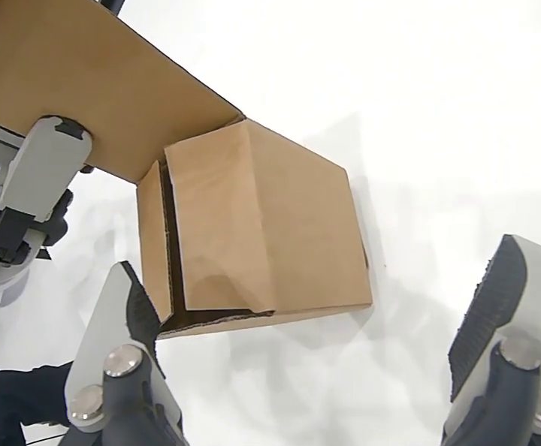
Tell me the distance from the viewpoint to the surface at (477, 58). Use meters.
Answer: 0.186
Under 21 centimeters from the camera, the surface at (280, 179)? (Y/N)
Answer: Y.
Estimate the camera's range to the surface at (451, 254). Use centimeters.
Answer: 17.9
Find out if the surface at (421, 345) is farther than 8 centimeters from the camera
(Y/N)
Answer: Y.
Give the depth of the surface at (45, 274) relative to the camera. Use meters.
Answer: 1.826
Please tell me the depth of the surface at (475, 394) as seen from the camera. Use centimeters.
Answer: 7.1
